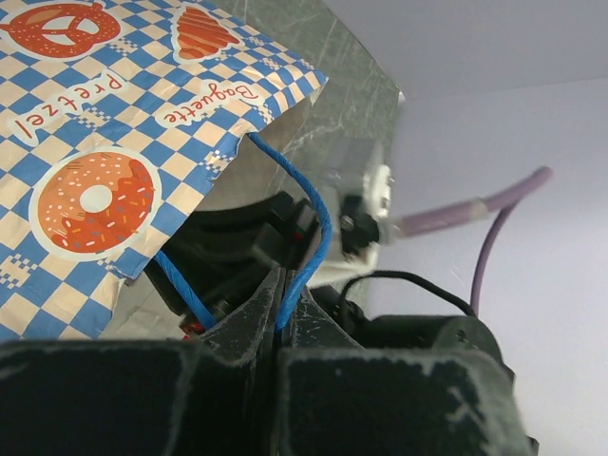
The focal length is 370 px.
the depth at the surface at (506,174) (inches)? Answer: 33.7 inches
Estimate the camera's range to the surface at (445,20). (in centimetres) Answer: 71.0 centimetres
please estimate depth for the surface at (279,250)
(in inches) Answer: 7.7 inches
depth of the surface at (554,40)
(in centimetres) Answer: 70.0 centimetres
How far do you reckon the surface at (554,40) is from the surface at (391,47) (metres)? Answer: 0.311 metres
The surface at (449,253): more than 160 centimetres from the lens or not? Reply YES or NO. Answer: NO
